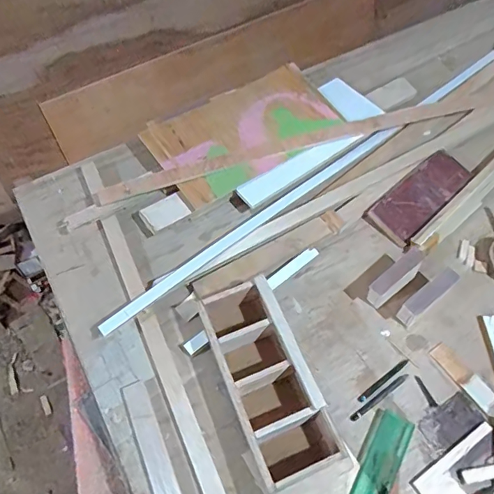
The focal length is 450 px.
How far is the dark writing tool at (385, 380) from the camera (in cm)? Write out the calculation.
Opposite edges: (358, 401), (407, 359)
Real size parallel to the image plane ≈ 9.7 cm
Size in pixels = √((407 - 358)² + (401 - 359)²) = 65 px
Depth = focal length · real size / size in pixels = 450 · 9.7 / 65 = 67.2 cm
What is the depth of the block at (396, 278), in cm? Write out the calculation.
Opposite edges: (369, 302), (424, 251)
Real size parallel to the image plane ≈ 12.4 cm
Size in pixels = √((424 - 369)² + (302 - 251)²) = 75 px
Depth = focal length · real size / size in pixels = 450 · 12.4 / 75 = 74.4 cm
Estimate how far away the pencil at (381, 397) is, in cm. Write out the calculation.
Opposite edges: (350, 420), (408, 374)
Real size parallel to the image plane ≈ 11.0 cm
Size in pixels = √((408 - 350)² + (420 - 374)²) = 74 px
Depth = focal length · real size / size in pixels = 450 · 11.0 / 74 = 66.9 cm
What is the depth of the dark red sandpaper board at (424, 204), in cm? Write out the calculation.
Opposite edges: (454, 158), (382, 233)
Real size parallel to the image plane ≈ 19.6 cm
Size in pixels = √((454 - 382)² + (233 - 158)²) = 104 px
Depth = focal length · real size / size in pixels = 450 · 19.6 / 104 = 84.8 cm
